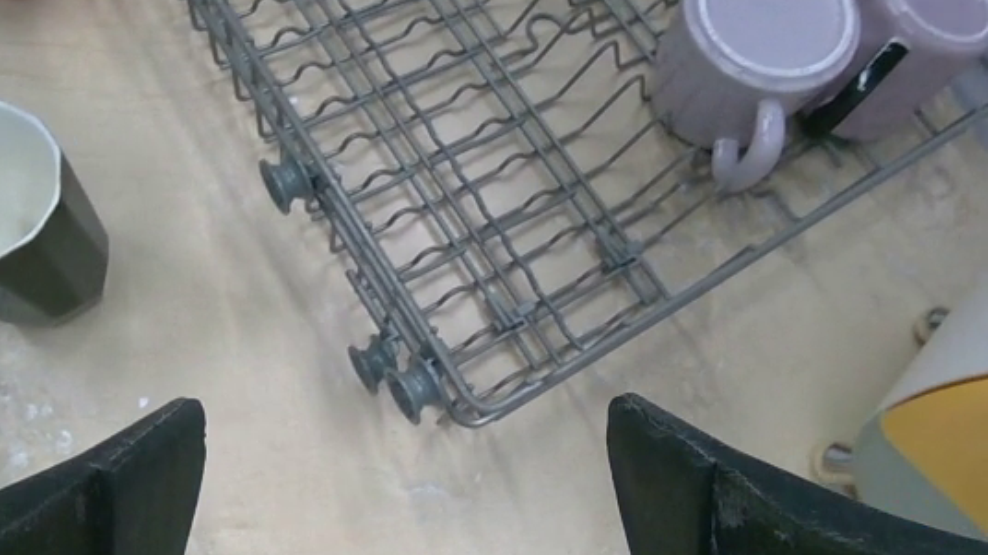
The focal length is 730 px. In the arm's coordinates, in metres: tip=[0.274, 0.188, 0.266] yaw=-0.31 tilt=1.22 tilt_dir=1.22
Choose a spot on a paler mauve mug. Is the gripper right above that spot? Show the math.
Paler mauve mug: at (764, 28)
Spot straight below the gripper: (357, 511)
Gap right in the image ~ 0.222 m
Gap up in the image ~ 0.261 m
Image right, in the arm's axes = (cos(yaw), sin(yaw)) = (cos(-0.31), sin(-0.31)) = (0.952, -0.305)
Image up, in the arm's axes = (-sin(yaw), cos(yaw)) = (0.305, 0.952)
Move = gap right * image right + gap up * image up = 0.222 * (0.952, -0.305) + 0.261 * (0.305, 0.952) = (0.291, 0.181) m
Goal = tip + move = (0.274, 0.188) + (0.291, 0.181) = (0.565, 0.369) m
Distance to move = sqrt(0.291**2 + 0.181**2) = 0.343 m
Lined up (within 0.02 m)? 0.343 >= 0.02, so no
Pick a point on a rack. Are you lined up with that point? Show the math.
Rack: at (437, 45)
Spot straight below the gripper: (357, 511)
Gap right in the image ~ 0.047 m
Gap up in the image ~ 0.306 m
Image right, in the arm's axes = (cos(yaw), sin(yaw)) = (cos(-0.31), sin(-0.31)) = (0.952, -0.305)
Image up, in the arm's axes = (-sin(yaw), cos(yaw)) = (0.305, 0.952)
Move = gap right * image right + gap up * image up = 0.047 * (0.952, -0.305) + 0.306 * (0.305, 0.952) = (0.138, 0.277) m
Goal = tip + move = (0.274, 0.188) + (0.138, 0.277) = (0.412, 0.465) m
Distance to move = sqrt(0.138**2 + 0.277**2) = 0.309 m
Lined up (within 0.02 m)? 0.309 >= 0.02, so no
